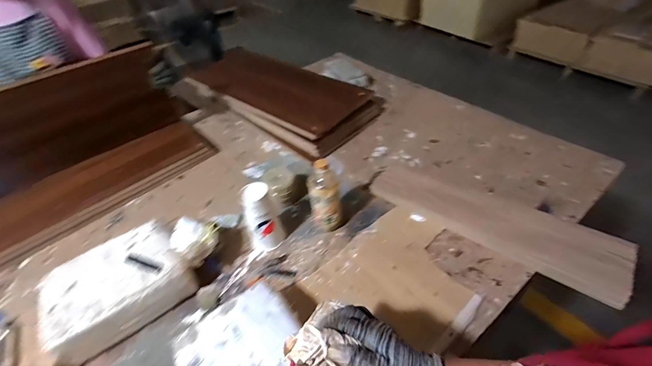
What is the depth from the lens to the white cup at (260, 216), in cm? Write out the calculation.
Opposite edges: (249, 183), (273, 249)
Real size across the line of sight: about 17.1 cm
Size in pixels = sqrt((273 - 249)^2 + (249 - 183)^2) = 70 px
Focal length: about 320 px
Depth = focal length * real size / size in pixels = 320 * 17.1 / 70 = 78.2 cm
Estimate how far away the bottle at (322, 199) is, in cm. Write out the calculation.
Opposite edges: (319, 159), (331, 231)
Real size across the line of sight: about 18.0 cm
Size in pixels = sqrt((331 - 319)^2 + (231 - 159)^2) = 73 px
Depth = focal length * real size / size in pixels = 320 * 18.0 / 73 = 78.9 cm
